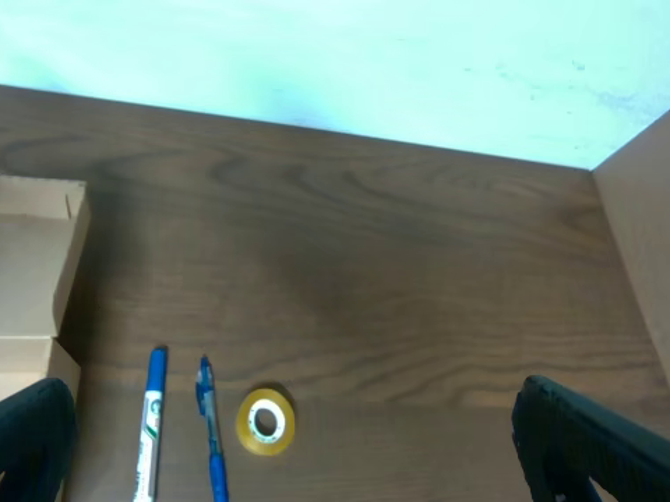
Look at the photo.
Given the spot at pixel x=584, y=428 and the spot at pixel x=465, y=158, return the one closer to the camera.

The spot at pixel x=584, y=428

i need the depth for the spot at pixel x=515, y=141
Measure in cm.

65.7 cm

How much is the distance from the spot at pixel x=83, y=64 to the spot at pixel x=465, y=158? Measure in cm.

51.1 cm

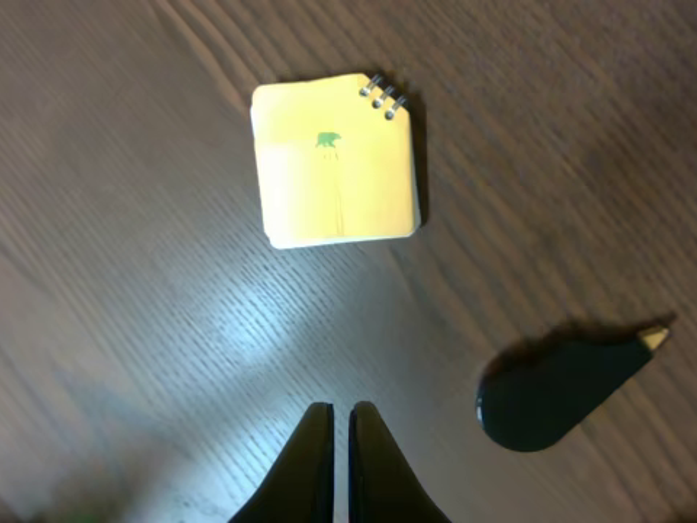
i need the depth for the spot at pixel x=567, y=359
Measure in cm.

22.9 cm

How much is the distance from the spot at pixel x=545, y=84 to the spot at pixel x=173, y=337? Measure in cm.

25.3 cm

